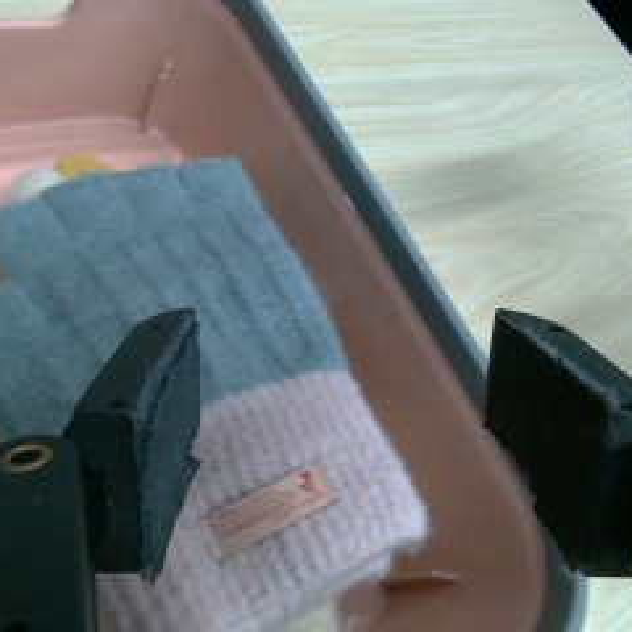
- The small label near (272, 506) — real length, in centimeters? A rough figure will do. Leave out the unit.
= 3
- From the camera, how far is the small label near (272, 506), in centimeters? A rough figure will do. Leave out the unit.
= 13
